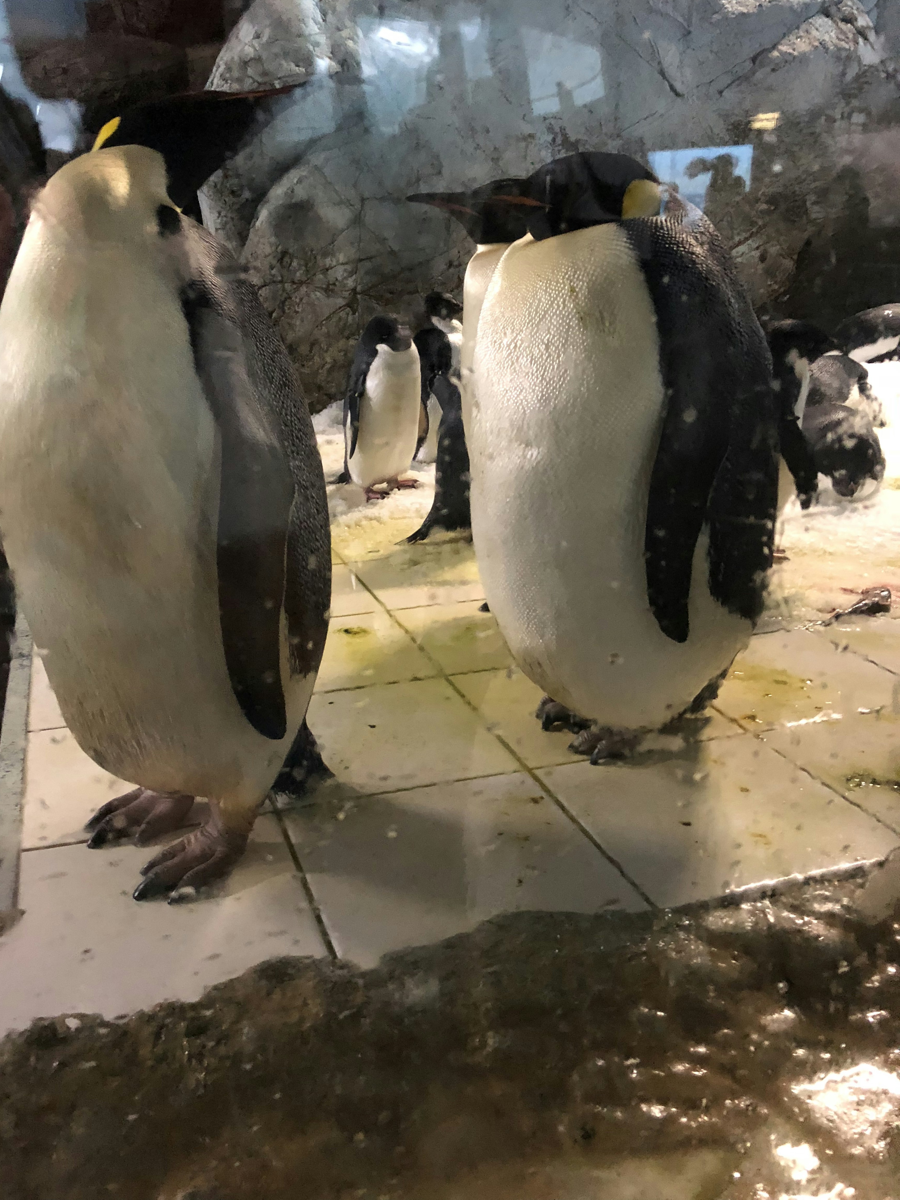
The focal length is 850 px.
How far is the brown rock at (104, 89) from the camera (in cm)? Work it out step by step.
Opposite edges: (24, 77), (187, 57)
Physical size ≈ 13.6 cm
Size in pixels = √((187 − 24)² + (77 − 57)²) = 164 px
Distance from the camera = focal length × physical size ÷ size in pixels = 850 × 13.6 ÷ 164 = 70.5 cm
